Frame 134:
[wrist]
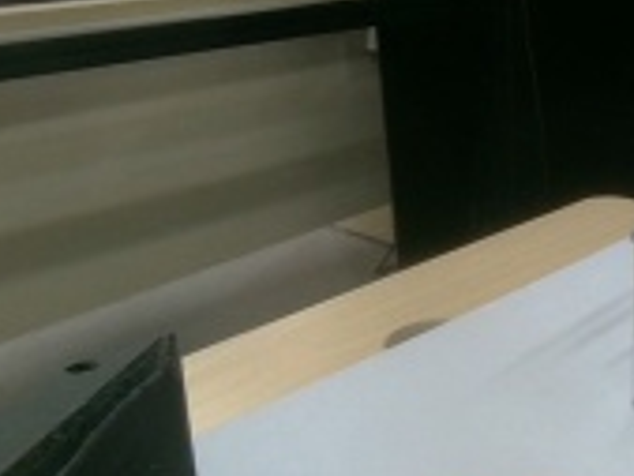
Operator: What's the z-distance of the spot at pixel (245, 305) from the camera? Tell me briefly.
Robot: Estimated at 1.89 m.
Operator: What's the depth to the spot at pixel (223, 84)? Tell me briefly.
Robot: Roughly 1.55 m.
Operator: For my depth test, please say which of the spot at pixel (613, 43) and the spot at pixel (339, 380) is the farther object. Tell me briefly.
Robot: the spot at pixel (613, 43)
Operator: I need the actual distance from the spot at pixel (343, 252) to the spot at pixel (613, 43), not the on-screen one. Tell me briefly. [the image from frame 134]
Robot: My estimate is 1.03 m.
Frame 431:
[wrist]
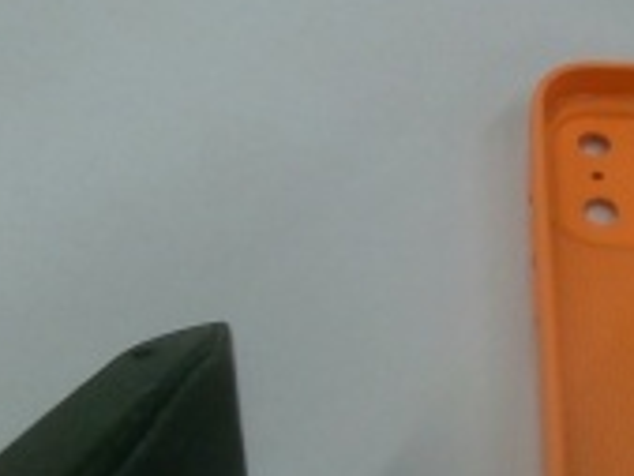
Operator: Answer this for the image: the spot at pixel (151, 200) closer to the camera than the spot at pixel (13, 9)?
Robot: yep
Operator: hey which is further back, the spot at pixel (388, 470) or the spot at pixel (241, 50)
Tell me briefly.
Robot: The spot at pixel (241, 50) is further.
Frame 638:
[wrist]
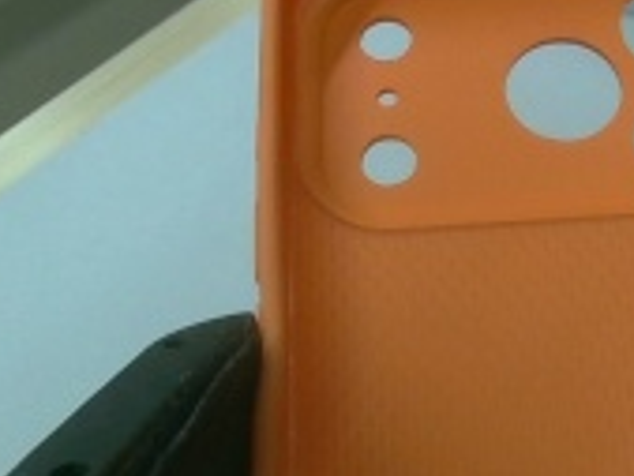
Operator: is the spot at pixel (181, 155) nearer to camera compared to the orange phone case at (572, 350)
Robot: nope
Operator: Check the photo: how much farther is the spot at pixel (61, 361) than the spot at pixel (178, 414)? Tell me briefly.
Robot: That's about 0.20 m.
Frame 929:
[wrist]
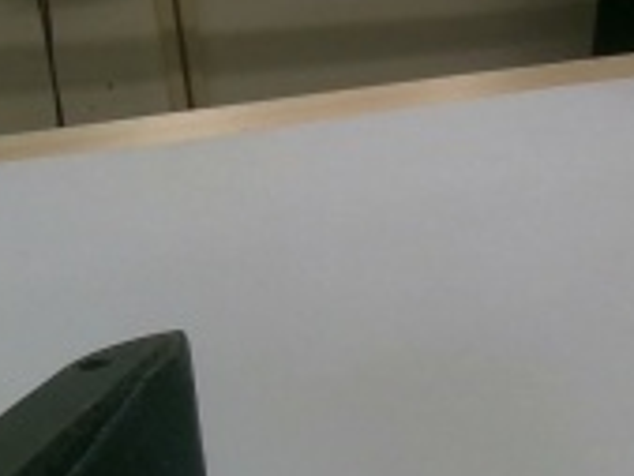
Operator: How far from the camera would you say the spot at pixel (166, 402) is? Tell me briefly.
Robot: Depth: 0.09 m.
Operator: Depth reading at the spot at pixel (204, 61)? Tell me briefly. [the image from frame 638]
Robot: It's about 0.40 m away.
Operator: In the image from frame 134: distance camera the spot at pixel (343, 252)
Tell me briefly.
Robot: I'd say 2.05 m.
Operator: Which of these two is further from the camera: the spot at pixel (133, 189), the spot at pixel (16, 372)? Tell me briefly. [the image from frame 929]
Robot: It would be the spot at pixel (133, 189).
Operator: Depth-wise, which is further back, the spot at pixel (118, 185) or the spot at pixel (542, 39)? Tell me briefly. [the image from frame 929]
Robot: It would be the spot at pixel (542, 39).
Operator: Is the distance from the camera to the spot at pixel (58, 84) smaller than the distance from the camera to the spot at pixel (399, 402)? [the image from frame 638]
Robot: nope
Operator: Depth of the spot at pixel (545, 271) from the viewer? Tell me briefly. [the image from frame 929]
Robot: The camera is 0.30 m from the spot at pixel (545, 271).
